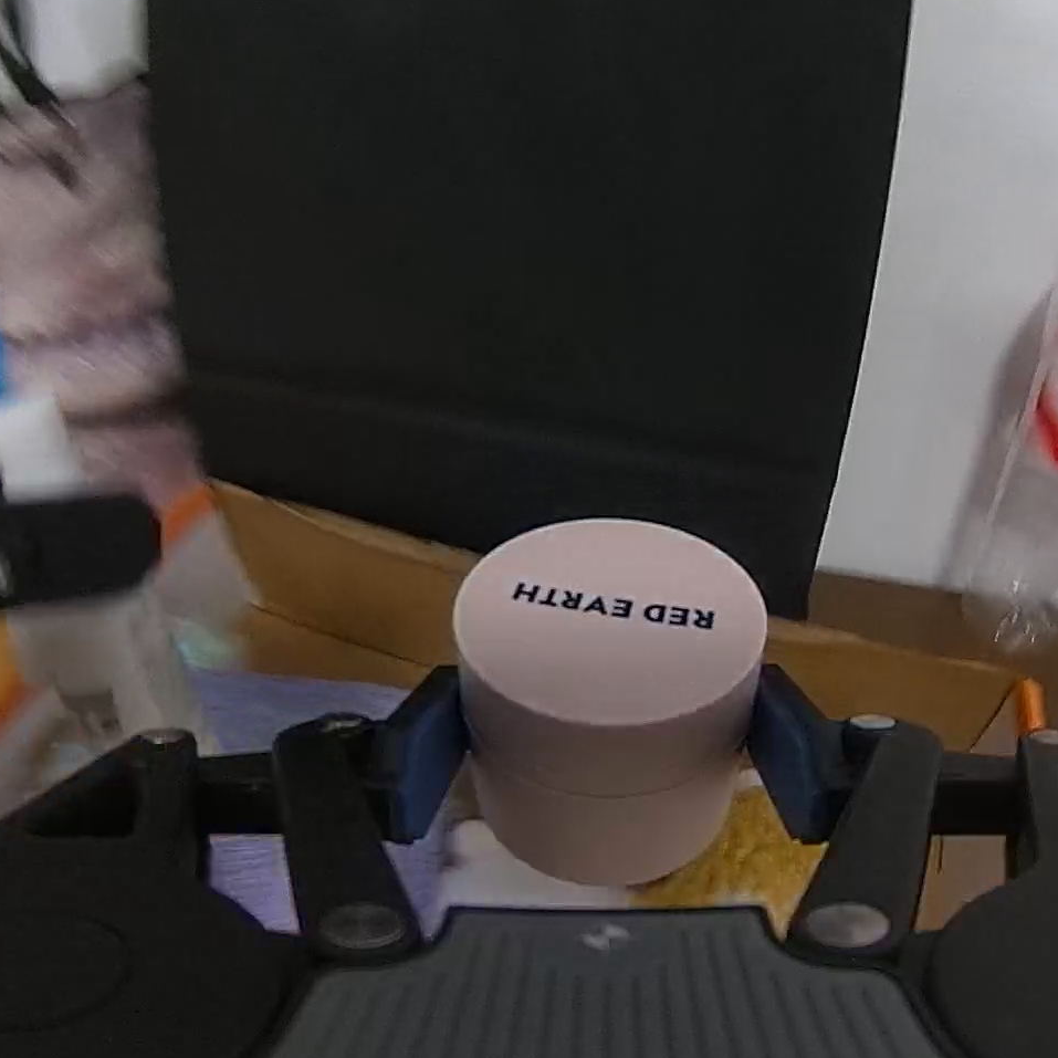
(1) Please, the length of the pink jar, in cm? No need to be exact. Digits only.
Solution: 6
(2) Determine whether the pink jar is narrower than 9 cm.
Solution: Yes
(3) How far into the scene is the pink jar, counting from the camera, in cm? No need to be exact. Digits only.
Solution: 12
(4) Depth of the cardboard box from the viewer, in cm? No need to be exact. Digits only.
Solution: 26
